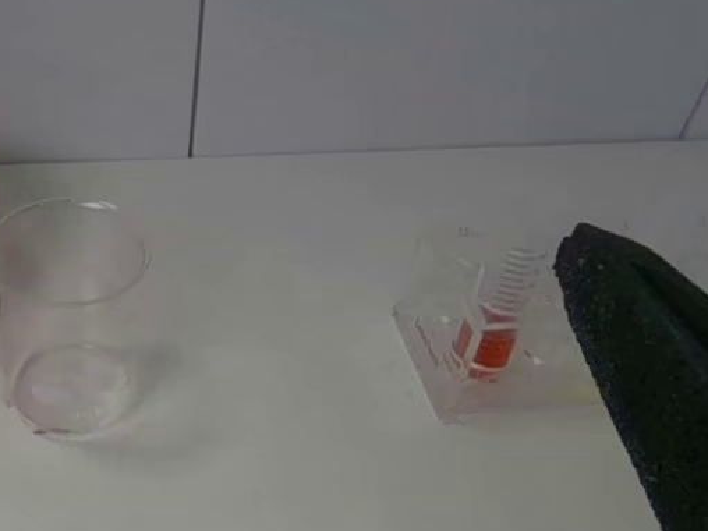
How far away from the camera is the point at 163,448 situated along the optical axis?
0.467 meters

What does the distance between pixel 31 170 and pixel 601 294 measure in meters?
0.561

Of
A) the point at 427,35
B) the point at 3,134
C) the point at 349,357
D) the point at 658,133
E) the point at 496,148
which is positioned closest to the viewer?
the point at 349,357

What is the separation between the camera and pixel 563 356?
0.542 meters

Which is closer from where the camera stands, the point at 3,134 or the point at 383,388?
the point at 383,388

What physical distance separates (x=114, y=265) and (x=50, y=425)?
0.093m

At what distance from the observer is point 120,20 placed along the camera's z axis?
22.79 inches

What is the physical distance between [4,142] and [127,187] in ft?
0.320

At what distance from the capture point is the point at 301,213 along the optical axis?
2.056 ft

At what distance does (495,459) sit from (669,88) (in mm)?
387

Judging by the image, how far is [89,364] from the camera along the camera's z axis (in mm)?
487

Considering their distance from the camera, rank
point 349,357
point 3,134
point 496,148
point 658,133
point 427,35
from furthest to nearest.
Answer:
point 658,133
point 496,148
point 427,35
point 3,134
point 349,357

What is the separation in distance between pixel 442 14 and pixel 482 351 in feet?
0.873

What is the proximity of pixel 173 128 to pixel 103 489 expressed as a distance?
301 mm

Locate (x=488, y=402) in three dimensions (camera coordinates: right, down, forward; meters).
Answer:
(0.071, 0.076, 0.532)

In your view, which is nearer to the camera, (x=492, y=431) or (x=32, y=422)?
(x=32, y=422)

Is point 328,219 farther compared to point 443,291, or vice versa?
point 328,219

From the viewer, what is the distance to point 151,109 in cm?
63.4

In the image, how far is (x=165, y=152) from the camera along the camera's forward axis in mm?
658

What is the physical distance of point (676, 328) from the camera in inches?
4.21

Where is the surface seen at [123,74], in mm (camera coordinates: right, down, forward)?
(-159, -133, 607)

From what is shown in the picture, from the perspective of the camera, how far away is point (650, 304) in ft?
0.364

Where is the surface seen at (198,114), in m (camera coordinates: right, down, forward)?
(-0.113, -0.110, 0.650)
